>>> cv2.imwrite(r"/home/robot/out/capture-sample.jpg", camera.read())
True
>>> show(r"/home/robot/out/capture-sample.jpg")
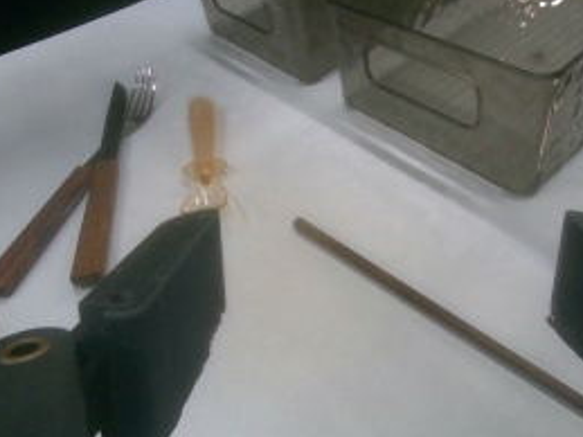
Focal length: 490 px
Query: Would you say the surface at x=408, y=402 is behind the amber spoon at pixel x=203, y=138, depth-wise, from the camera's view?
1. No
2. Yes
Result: 1
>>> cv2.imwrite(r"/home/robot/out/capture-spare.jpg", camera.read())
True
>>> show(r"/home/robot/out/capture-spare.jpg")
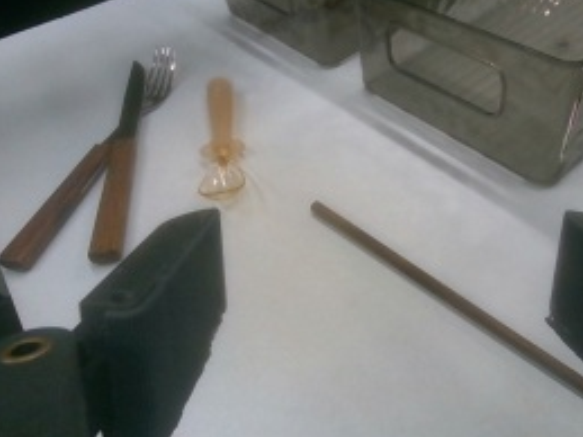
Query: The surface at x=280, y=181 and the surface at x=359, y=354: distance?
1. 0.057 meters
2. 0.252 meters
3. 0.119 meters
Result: 3
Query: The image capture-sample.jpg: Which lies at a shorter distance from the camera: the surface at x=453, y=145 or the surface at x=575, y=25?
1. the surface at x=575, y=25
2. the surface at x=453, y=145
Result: 2
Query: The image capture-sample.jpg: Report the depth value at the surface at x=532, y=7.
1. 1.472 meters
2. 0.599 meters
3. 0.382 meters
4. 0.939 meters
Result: 3
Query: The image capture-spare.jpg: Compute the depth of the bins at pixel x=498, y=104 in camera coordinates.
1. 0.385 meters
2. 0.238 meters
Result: 2
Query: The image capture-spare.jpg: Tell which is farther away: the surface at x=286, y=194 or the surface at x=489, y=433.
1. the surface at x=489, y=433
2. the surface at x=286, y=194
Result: 2
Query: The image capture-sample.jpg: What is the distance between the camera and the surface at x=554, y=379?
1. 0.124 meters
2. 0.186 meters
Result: 2
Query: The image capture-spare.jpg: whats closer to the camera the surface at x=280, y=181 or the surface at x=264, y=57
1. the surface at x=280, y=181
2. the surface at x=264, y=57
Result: 1
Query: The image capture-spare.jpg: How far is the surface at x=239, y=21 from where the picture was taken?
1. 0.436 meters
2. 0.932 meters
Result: 1
